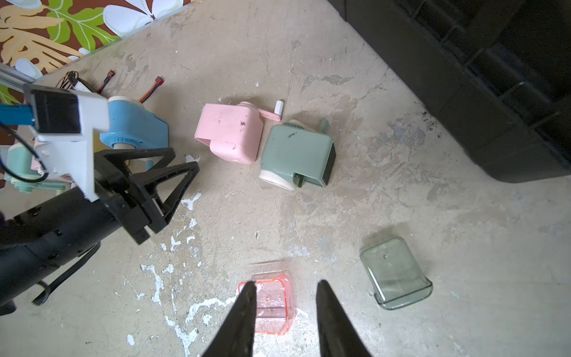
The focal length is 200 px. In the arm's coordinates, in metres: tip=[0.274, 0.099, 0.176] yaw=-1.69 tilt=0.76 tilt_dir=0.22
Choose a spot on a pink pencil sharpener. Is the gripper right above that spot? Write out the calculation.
Pink pencil sharpener: at (230, 125)
Spot straight below the gripper: (325, 255)
Error right in the image ≈ -0.109 m
Error up in the image ≈ 0.152 m
Image right, in the arm's axes = (cos(yaw), sin(yaw)) = (cos(-1.69), sin(-1.69)) = (-0.119, -0.993)
Image up, in the arm's axes = (-sin(yaw), cos(yaw)) = (0.993, -0.119)
Move = error right * image right + error up * image up = -0.109 * (-0.119, -0.993) + 0.152 * (0.993, -0.119) = (0.164, 0.090) m
New position = tip + move = (0.274, 0.099) + (0.164, 0.090) = (0.438, 0.189) m
Length of the move = sqrt(0.164^2 + 0.090^2) = 0.187 m
Lined up (within 0.02 m)? 0.187 >= 0.02, so no
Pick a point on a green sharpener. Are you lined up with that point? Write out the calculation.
Green sharpener: at (298, 156)
Spot straight below the gripper: (325, 255)
Error right in the image ≈ -0.018 m
Error up in the image ≈ 0.103 m
Image right, in the arm's axes = (cos(yaw), sin(yaw)) = (cos(-1.69), sin(-1.69)) = (-0.119, -0.993)
Image up, in the arm's axes = (-sin(yaw), cos(yaw)) = (0.993, -0.119)
Move = error right * image right + error up * image up = -0.018 * (-0.119, -0.993) + 0.103 * (0.993, -0.119) = (0.104, 0.006) m
New position = tip + move = (0.274, 0.099) + (0.104, 0.006) = (0.378, 0.105) m
Length of the move = sqrt(0.104^2 + 0.006^2) = 0.104 m
Lined up (within 0.02 m)? 0.104 >= 0.02, so no
